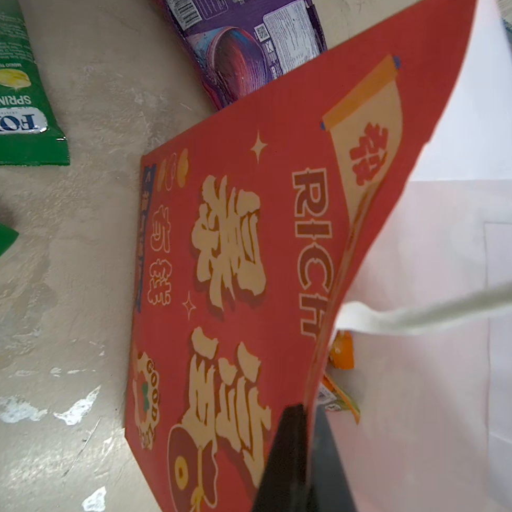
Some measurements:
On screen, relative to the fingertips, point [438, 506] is lower.
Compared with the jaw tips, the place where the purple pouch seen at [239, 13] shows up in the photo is higher.
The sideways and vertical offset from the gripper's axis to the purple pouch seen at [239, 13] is 51 mm left and 104 mm up.
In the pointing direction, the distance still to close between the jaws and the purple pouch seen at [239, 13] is 286 mm.
